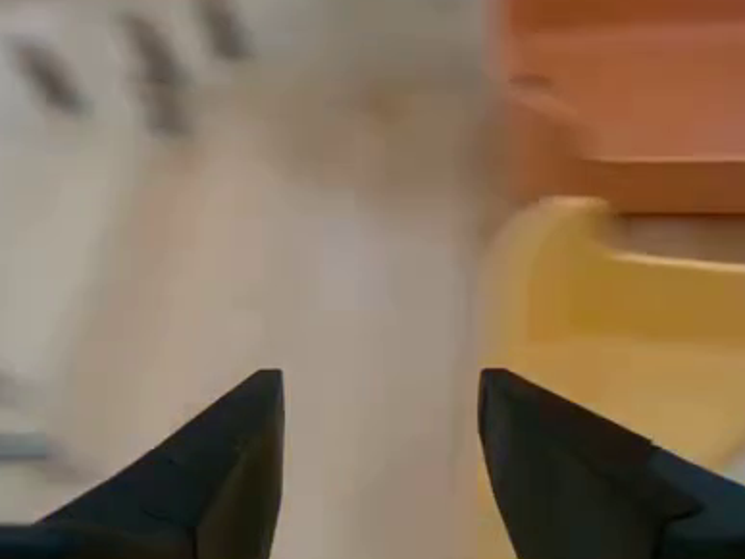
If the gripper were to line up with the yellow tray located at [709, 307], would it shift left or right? right
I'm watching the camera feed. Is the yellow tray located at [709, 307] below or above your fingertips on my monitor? above
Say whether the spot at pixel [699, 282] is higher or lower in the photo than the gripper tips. higher
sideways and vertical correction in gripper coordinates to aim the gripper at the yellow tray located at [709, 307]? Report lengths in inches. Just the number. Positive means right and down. (5.0, 1.0)
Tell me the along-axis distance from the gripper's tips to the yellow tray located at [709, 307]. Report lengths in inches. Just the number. 4.4
